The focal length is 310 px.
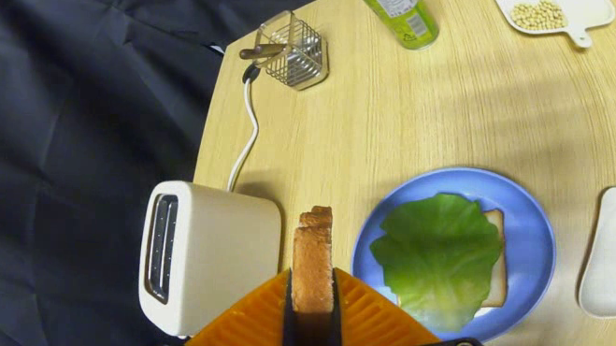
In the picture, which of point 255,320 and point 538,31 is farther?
point 538,31

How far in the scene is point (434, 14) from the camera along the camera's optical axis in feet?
1.16

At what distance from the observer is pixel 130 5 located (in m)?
0.68

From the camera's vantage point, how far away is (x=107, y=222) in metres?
0.72

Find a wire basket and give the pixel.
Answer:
(293, 49)

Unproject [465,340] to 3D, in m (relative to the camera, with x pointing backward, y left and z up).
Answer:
(-0.072, -0.047, -0.061)

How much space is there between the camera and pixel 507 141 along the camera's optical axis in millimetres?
264

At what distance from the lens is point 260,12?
0.78 metres

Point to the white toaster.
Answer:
(207, 252)

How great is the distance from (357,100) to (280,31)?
0.659ft

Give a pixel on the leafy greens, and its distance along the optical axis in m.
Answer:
[437, 256], 0.255 m

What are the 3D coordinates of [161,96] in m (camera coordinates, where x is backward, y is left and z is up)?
(-0.916, 0.495, 0.283)

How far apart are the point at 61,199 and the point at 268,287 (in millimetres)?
833

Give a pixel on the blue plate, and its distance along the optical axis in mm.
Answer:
(535,238), 215 mm

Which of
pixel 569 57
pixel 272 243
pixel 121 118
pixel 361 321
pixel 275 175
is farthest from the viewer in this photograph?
pixel 121 118

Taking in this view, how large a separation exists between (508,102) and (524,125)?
0.120ft

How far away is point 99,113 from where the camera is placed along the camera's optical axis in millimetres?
765

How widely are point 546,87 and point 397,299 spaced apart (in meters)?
0.30

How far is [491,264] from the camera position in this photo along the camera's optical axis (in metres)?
0.23

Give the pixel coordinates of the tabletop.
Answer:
[455, 99]

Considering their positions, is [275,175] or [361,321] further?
[275,175]

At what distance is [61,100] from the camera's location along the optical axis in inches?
26.22
